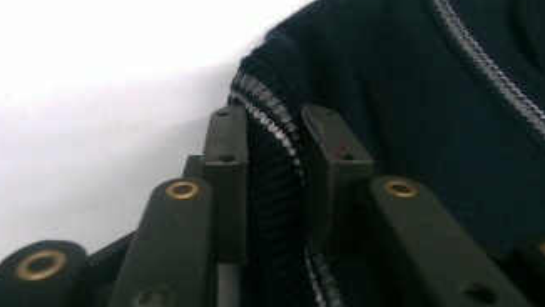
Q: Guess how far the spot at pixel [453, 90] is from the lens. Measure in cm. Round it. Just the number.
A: 15
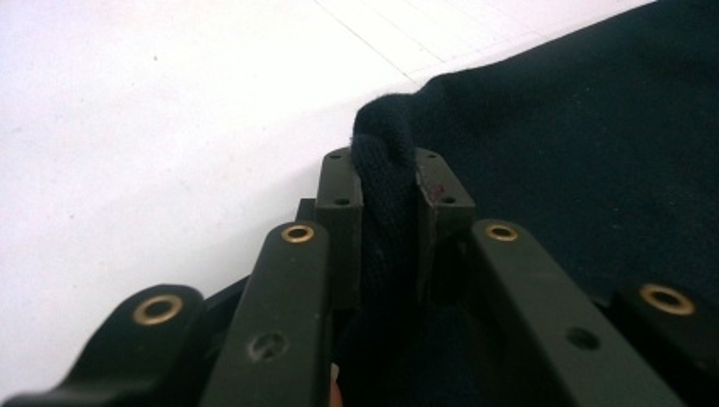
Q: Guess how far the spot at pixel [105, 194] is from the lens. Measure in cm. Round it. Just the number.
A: 13
